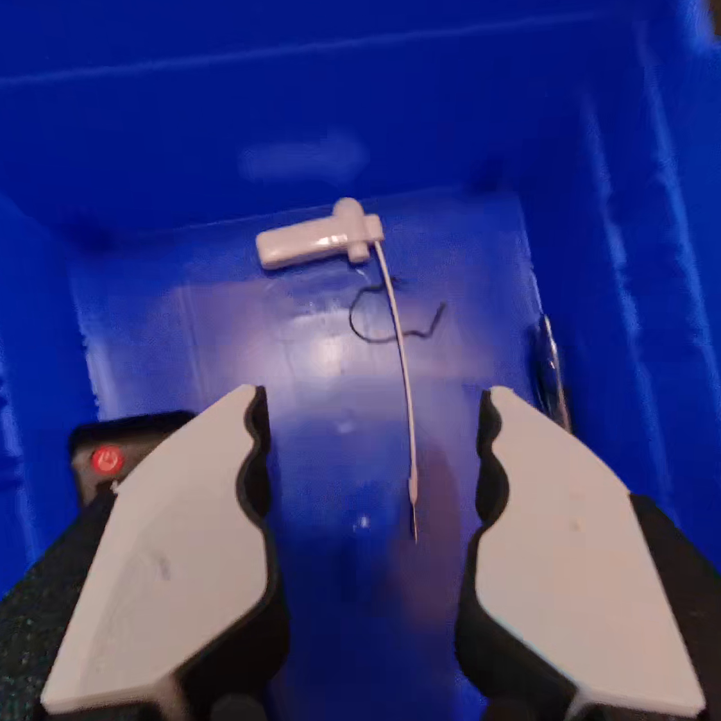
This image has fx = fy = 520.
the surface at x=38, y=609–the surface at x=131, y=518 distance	1.8 cm
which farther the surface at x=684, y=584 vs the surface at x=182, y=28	The surface at x=182, y=28
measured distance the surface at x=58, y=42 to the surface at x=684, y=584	16.8 cm
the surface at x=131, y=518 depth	8.3 cm
